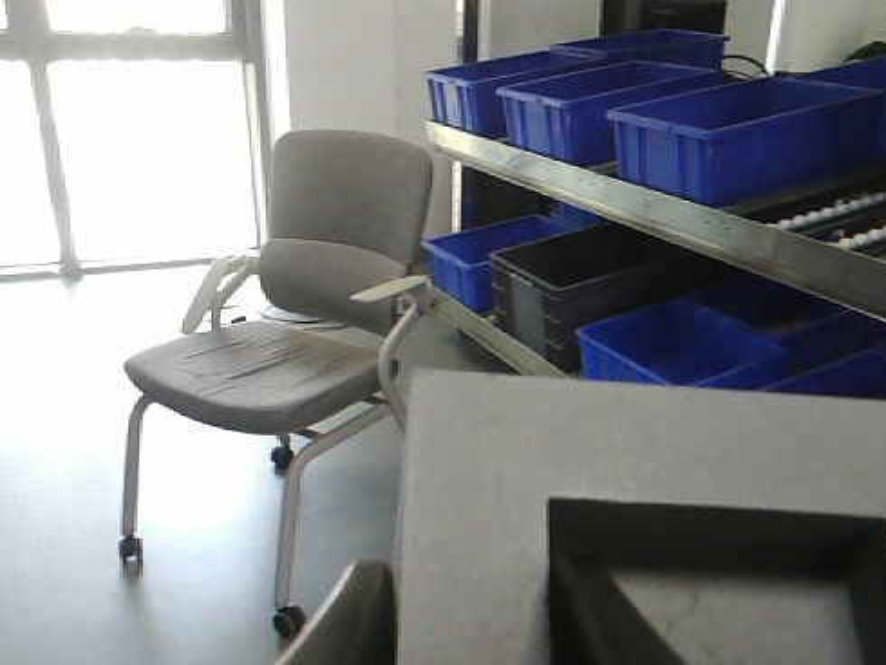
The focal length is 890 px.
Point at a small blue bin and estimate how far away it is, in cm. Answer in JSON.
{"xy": [675, 342], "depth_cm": 236.3}
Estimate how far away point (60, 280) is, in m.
3.67
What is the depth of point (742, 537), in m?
0.13
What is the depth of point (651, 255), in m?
2.56
